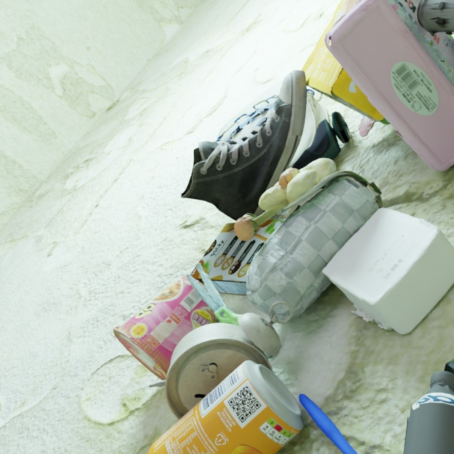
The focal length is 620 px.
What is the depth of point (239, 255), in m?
0.80
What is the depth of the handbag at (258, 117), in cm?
99.5
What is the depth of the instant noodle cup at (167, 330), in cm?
76.6
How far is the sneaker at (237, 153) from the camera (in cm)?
85.7
